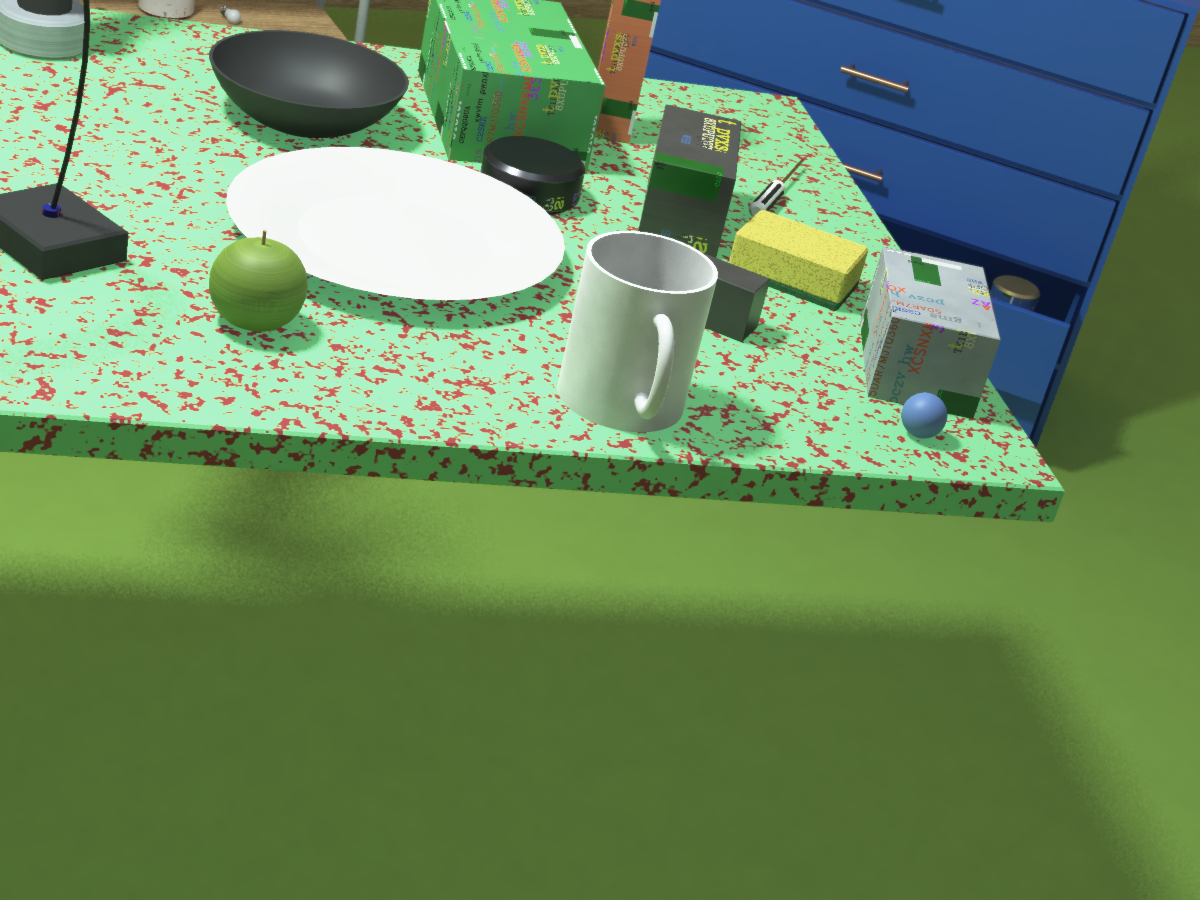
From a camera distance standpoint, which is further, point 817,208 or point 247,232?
point 817,208

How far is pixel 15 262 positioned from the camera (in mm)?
1317

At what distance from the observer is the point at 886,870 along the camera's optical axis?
7.085 ft

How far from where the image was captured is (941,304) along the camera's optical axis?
4.582 feet

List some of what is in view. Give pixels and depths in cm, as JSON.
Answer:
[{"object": "ball", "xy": [924, 415], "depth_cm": 133.9}]

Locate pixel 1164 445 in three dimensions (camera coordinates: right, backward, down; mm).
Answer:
(947, -3200, -8)

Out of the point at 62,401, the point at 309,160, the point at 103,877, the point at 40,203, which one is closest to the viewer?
the point at 62,401

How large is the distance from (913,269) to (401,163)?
1.386 ft

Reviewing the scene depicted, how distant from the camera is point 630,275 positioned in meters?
1.320

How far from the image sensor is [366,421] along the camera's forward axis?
1.230m

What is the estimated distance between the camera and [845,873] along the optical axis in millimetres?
2142

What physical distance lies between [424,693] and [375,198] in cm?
89.8

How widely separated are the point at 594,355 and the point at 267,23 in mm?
1536

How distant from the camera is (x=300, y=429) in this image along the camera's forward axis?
120.7cm

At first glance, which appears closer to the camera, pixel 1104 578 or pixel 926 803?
pixel 926 803

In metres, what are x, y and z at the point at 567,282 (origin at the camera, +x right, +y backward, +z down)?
(-0.025, -1.461, -0.128)

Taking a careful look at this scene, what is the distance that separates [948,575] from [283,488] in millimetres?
944

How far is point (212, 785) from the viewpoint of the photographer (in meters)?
2.061
